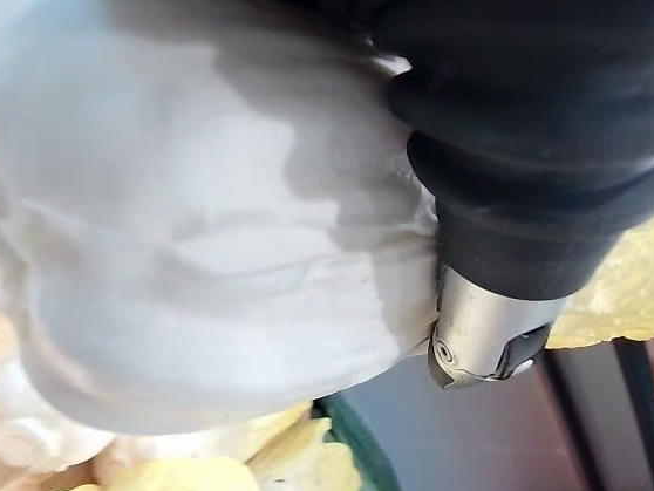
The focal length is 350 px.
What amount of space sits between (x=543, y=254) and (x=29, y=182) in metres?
0.099

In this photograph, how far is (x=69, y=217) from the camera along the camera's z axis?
0.067 meters

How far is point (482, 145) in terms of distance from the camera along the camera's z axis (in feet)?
0.195

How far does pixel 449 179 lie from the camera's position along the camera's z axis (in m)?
0.070

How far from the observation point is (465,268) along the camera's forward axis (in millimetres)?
77

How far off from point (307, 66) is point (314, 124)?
0.011 metres

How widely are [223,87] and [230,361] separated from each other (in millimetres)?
56

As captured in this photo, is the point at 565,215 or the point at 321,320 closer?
the point at 565,215

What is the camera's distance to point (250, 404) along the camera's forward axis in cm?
8.2

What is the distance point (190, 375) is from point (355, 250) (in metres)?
0.045

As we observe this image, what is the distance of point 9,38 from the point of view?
0.208ft

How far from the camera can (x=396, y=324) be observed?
0.295 feet

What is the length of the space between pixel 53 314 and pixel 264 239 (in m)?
0.044

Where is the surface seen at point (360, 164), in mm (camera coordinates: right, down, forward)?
(8, -18, 80)

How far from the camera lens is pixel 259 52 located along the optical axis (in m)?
0.068

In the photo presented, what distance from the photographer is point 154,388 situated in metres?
0.074

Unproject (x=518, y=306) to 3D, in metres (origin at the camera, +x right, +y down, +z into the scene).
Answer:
(0.041, 0.013, 0.074)

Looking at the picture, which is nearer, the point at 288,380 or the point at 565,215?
the point at 565,215

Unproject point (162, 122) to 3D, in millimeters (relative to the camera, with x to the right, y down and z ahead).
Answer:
(-31, -23, 67)

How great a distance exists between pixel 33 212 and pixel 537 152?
0.296 ft
